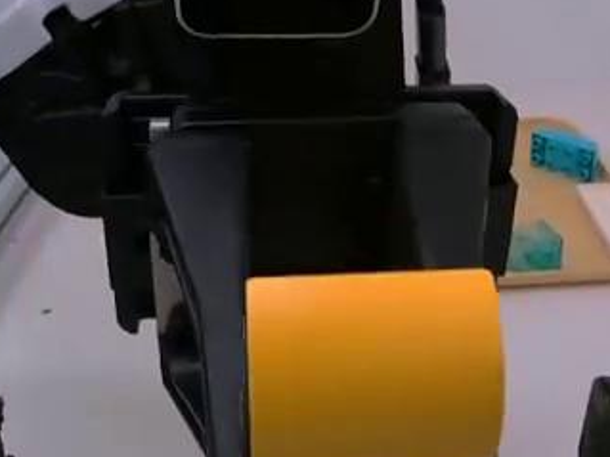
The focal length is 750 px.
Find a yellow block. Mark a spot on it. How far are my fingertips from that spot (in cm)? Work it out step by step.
Where the fingertips would meet: at (292, 423), depth ≈ 9.5 cm
Yellow block: at (375, 369), depth ≈ 8.8 cm
Ahead = object depth - fingertip depth = 8.8 - 9.5 = -0.7 cm
Right of the fingertips ≈ 1.0 cm
Down from the fingertips ≈ -0.9 cm
Distance = sqrt(ahead^2 + right^2 + down^2) = sqrt((-0.7)^2 + 1.0^2 + (-0.9)^2) = 1.5 cm
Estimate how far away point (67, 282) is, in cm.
59.9
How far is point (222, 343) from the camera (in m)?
0.123
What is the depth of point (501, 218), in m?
0.192
